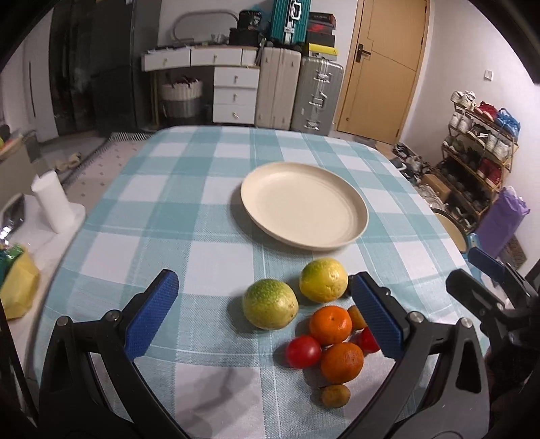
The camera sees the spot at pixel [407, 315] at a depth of 6 cm.
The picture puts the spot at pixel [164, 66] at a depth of 119 cm.
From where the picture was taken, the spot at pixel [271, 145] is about 49 cm away.
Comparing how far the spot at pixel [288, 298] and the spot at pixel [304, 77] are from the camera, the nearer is the spot at pixel [288, 298].
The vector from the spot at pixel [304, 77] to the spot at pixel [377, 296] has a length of 166 cm.
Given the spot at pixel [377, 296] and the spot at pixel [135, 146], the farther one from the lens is the spot at pixel [135, 146].
